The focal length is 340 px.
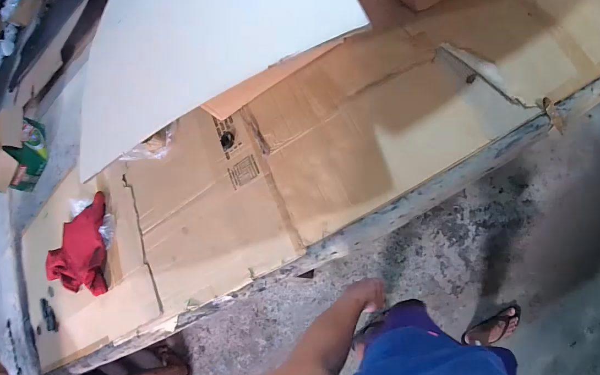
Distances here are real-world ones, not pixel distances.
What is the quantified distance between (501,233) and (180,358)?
1.66 m

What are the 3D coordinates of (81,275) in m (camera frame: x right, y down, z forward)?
(-0.633, 0.244, 0.803)

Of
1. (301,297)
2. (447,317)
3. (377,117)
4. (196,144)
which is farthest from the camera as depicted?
(301,297)

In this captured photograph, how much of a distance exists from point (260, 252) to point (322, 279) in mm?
792

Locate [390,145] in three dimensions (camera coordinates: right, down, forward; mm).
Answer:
(170, -80, 622)

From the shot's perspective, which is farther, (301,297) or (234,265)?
(301,297)

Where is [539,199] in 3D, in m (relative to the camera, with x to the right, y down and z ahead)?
(0.952, 0.037, 1.100)

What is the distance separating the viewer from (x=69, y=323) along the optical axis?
867mm

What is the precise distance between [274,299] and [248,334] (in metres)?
0.22

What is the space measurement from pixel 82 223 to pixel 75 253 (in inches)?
3.88

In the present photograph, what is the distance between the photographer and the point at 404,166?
60.5 cm

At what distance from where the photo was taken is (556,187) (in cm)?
105.1

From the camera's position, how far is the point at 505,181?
46.58 inches

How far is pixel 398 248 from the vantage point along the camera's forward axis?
1314 millimetres

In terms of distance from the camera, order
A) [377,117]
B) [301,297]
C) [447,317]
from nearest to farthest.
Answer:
[377,117]
[447,317]
[301,297]

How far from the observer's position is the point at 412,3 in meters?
0.65

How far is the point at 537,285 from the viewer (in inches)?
40.33

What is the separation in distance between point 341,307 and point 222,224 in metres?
0.34

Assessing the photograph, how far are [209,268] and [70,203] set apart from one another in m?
0.64

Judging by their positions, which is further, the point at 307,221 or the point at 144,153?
the point at 144,153

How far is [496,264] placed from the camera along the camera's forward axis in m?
1.13

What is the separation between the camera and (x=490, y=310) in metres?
1.10

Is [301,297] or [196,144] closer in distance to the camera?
[196,144]
